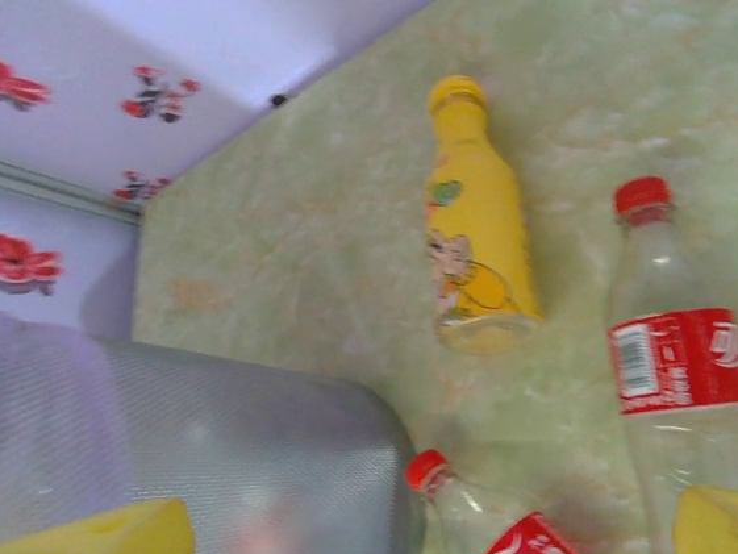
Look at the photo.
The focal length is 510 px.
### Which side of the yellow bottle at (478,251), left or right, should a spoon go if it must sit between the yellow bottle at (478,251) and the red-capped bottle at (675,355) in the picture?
Right

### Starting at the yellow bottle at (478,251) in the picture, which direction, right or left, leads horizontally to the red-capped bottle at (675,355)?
Right

